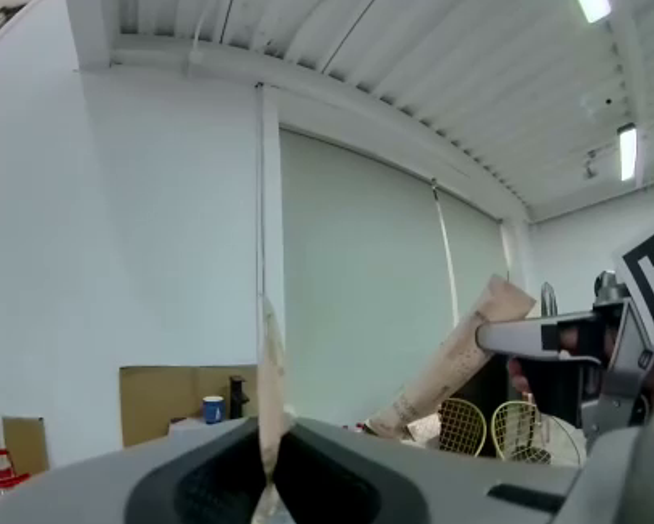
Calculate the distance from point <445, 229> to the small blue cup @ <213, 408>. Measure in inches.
roughly 96.0 in
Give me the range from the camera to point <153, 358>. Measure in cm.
roughly 73.5 cm
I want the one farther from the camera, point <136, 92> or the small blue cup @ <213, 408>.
point <136, 92>
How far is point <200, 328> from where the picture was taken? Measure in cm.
roughly 87.2 cm
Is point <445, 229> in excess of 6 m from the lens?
no
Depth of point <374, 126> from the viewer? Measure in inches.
roughly 75.2 in
